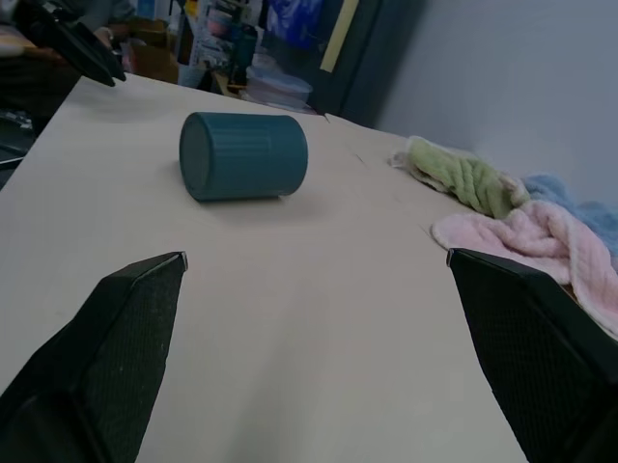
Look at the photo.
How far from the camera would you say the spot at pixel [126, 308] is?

about 6.7 cm

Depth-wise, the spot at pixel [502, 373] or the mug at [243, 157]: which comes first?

the spot at pixel [502, 373]

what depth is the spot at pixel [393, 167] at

about 61.9 cm

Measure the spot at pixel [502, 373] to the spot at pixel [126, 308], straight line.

about 7.4 cm

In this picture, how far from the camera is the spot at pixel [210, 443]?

about 16.9 cm

